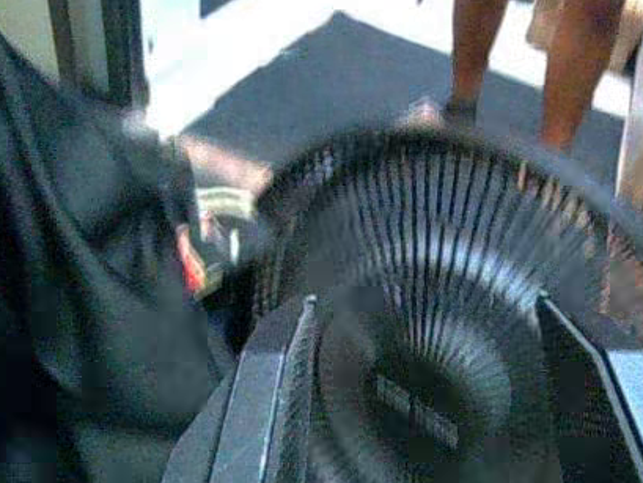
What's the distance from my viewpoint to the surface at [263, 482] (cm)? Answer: About 7.3 cm.
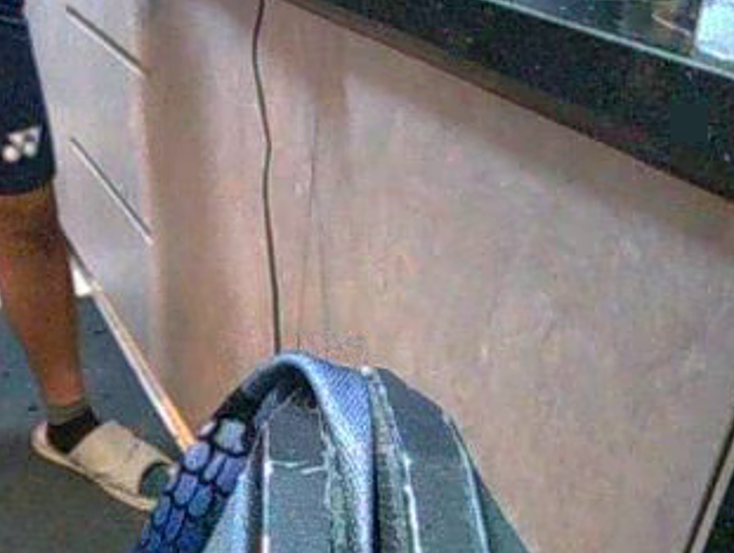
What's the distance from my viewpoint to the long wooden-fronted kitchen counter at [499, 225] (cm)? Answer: About 71.9 cm.
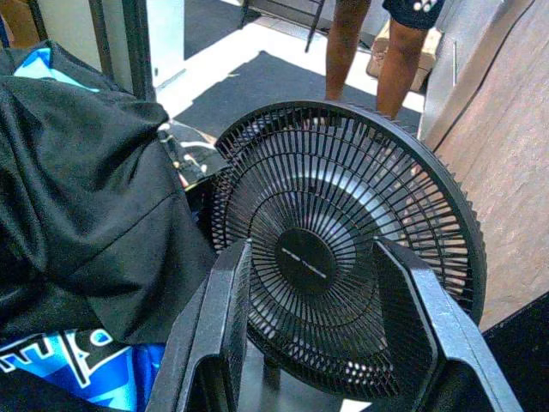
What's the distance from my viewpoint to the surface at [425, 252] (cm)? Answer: About 29.8 cm.
